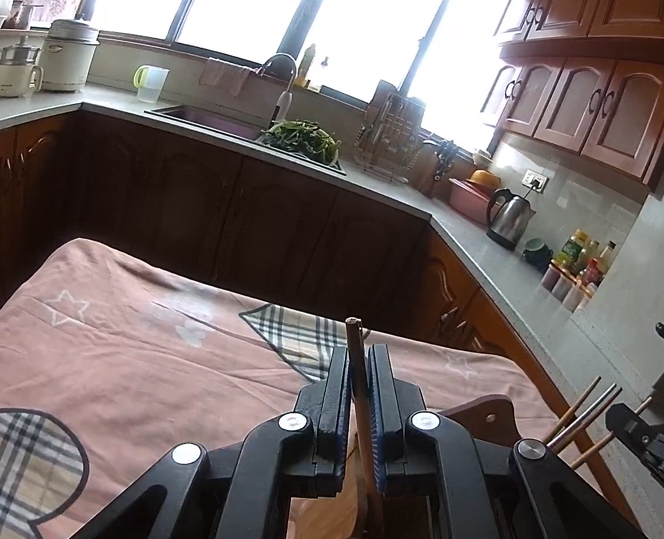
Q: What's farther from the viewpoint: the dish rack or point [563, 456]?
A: dish rack
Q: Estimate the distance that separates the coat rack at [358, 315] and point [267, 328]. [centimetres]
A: Not in the image
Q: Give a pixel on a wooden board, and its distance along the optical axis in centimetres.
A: [490, 418], 17.7 cm
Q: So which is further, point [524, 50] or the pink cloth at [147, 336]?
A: point [524, 50]
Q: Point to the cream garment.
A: Cream garment not found
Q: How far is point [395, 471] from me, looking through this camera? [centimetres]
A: 6.8
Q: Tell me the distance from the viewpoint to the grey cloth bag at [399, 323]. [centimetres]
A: Not in frame
